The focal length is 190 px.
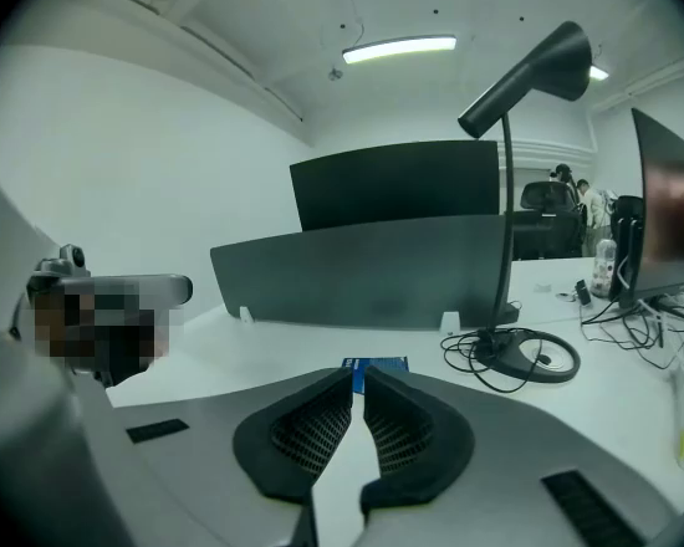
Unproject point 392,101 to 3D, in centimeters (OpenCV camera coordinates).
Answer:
(80.1, -292.1, 243.8)

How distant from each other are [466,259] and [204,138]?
210.2 centimetres

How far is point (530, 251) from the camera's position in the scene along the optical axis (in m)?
0.93

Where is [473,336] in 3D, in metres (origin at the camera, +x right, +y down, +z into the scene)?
(0.272, 0.133, 0.329)

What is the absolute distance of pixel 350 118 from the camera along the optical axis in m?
2.79

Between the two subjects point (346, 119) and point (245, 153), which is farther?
point (346, 119)

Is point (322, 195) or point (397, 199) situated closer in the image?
point (397, 199)

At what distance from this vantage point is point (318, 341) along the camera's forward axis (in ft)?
1.44

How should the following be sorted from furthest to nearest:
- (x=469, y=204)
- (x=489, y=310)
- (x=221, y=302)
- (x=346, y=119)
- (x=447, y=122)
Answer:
(x=346, y=119) → (x=447, y=122) → (x=221, y=302) → (x=469, y=204) → (x=489, y=310)

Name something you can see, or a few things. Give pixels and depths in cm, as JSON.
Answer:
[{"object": "blue packet", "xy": [358, 376], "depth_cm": 30.0}]

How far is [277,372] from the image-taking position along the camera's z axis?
1.138 ft

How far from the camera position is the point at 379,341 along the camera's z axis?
1.314ft

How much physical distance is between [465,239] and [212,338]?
2.320 ft

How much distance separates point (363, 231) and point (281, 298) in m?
0.29

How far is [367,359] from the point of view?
337mm

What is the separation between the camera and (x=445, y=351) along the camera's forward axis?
1.032ft

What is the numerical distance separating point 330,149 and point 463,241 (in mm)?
3582

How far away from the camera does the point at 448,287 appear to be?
1.142 ft
